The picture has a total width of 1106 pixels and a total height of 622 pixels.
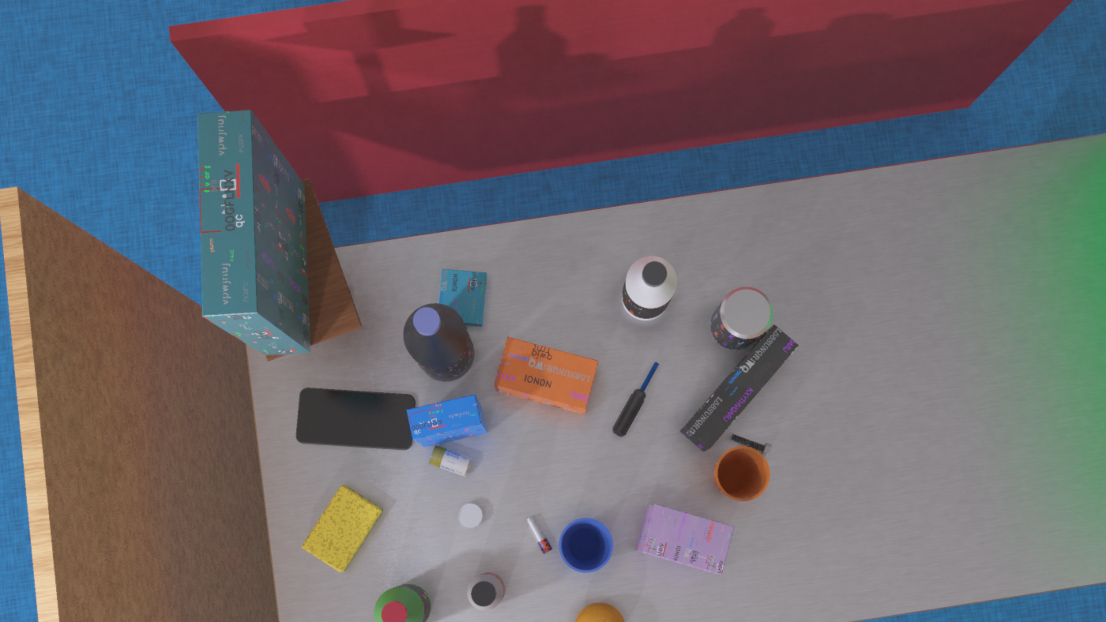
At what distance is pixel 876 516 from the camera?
188.0 cm

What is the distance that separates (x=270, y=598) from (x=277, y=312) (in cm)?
111.9

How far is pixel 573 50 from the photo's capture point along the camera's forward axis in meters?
2.043

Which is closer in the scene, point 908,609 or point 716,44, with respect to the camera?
point 908,609

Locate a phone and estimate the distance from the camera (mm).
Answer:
(354, 418), 1890 mm

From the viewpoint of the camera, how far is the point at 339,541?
1.843 m

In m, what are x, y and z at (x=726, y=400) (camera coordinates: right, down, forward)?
(0.219, 0.113, 1.820)

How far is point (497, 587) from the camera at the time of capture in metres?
1.754

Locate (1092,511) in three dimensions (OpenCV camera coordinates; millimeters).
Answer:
(706, 263, 1881)

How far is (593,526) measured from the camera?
183.1cm

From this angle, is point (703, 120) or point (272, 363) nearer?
point (272, 363)

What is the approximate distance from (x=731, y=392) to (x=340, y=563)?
543mm

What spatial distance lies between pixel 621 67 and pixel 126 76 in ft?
3.506

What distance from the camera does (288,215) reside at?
5.148 feet

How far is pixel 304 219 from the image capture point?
167.6cm

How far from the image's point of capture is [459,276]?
190.7 centimetres

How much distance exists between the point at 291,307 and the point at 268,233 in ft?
0.430

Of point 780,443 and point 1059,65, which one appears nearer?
point 780,443
